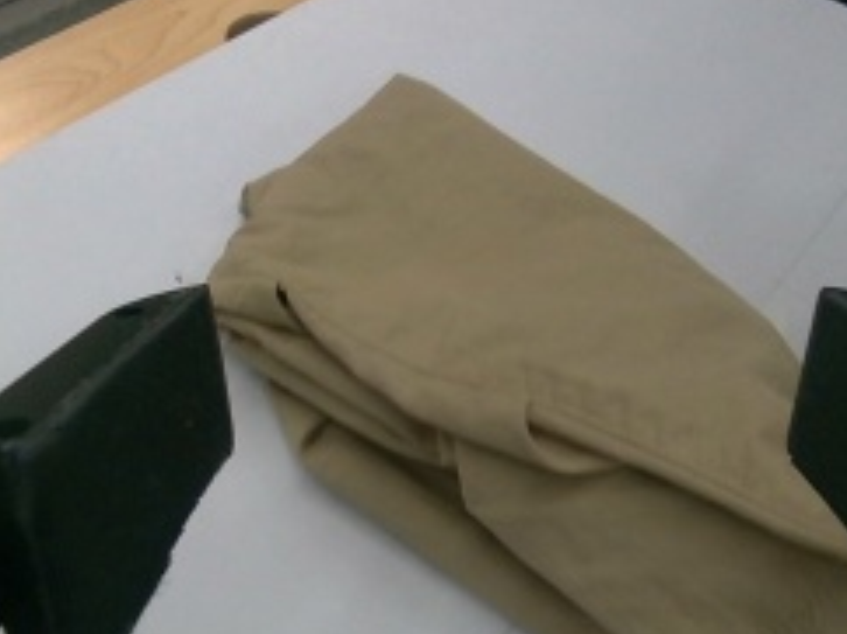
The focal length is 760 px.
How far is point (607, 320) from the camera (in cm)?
23.7
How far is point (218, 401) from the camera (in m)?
0.102
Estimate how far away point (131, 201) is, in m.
0.331
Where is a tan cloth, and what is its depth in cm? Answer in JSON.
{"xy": [533, 383], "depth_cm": 21.9}
